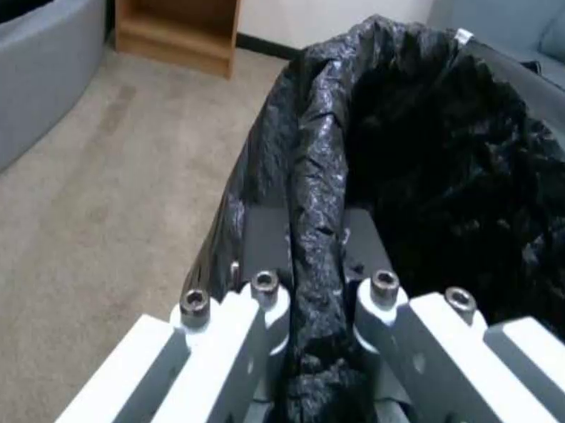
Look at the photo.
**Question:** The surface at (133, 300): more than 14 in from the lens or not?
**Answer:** yes

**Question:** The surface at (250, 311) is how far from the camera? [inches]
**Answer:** 3.1 in

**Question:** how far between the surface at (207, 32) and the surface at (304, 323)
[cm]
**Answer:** 136.3 cm

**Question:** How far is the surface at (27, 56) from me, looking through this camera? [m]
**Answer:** 0.652 m

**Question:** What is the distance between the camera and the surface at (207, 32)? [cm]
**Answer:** 130.7 cm

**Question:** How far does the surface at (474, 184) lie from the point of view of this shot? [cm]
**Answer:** 21.1 cm

